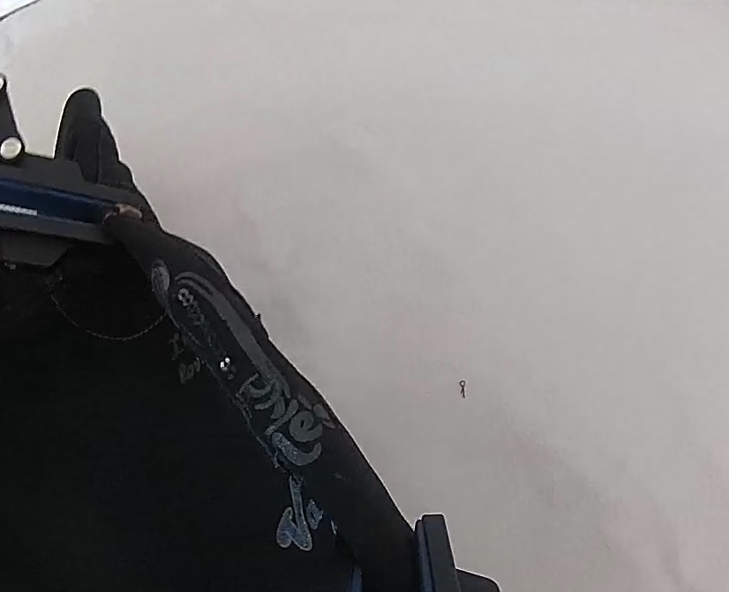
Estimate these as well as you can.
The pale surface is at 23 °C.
Q1. Which would the camera see as farther away: the spot at pixel column 548, row 3 or the spot at pixel column 190, row 103?
A1. spot at pixel column 548, row 3

Q2. How much farther from the viewer is the spot near column 666, row 351 than the spot at pixel column 592, row 515? In cm, please.
A2. 3.9

Q3. When you look at this picture and think about how far things are from the camera, which would you say is nearer, the spot at pixel column 53, row 101 or the spot near column 51, row 487?
A3. spot near column 51, row 487

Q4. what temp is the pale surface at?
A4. 23 °C

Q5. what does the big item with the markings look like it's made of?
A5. It looks like it's made of cloth.

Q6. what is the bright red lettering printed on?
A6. The lettering is grey rather than red, and it's on the black item.

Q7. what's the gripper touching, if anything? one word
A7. Fabric

